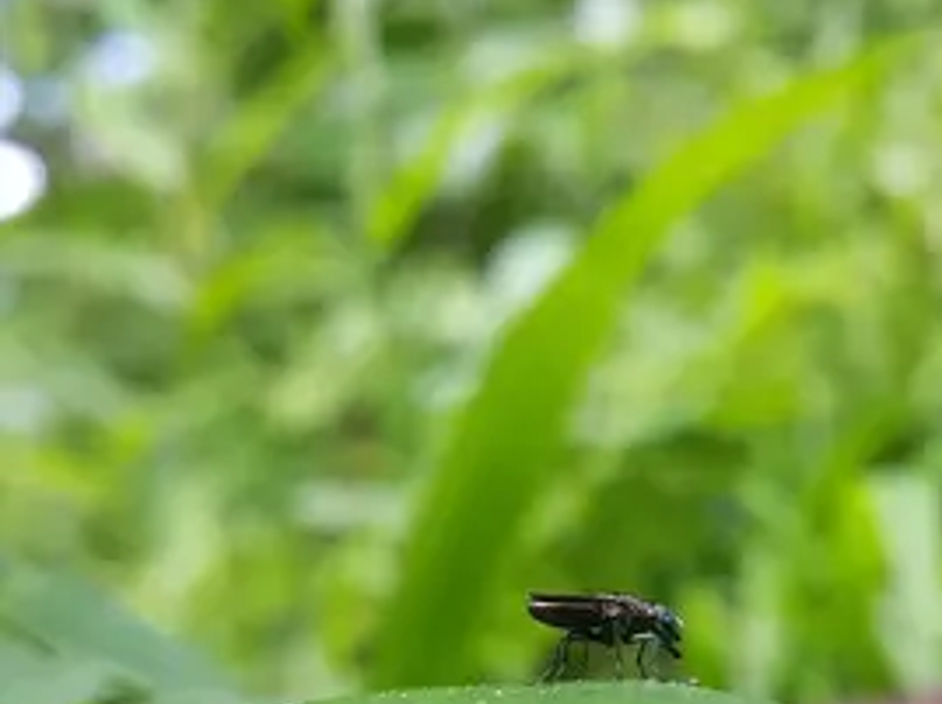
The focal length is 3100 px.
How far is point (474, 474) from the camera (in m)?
0.259
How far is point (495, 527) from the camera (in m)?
0.261
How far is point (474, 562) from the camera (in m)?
0.259
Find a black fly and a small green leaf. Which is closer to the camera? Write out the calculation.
Black fly: at (607, 625), depth ≈ 17.1 cm
Small green leaf: at (555, 380), depth ≈ 25.8 cm
Comparison: 17.1 < 25.8
Closer to the camera: black fly
